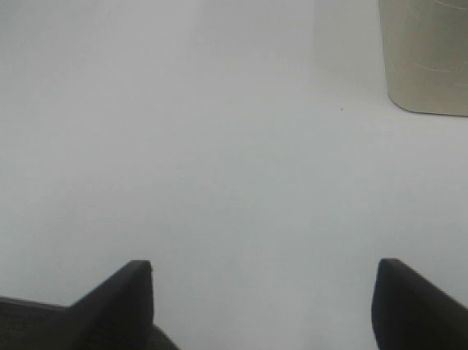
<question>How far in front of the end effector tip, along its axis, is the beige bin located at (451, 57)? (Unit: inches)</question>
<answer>approx. 11.6 in</answer>
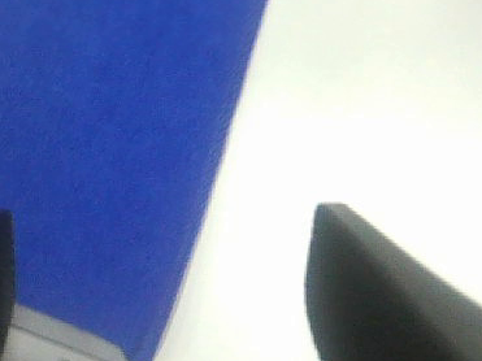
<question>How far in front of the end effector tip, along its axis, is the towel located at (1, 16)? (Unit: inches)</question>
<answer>approx. 5.7 in</answer>
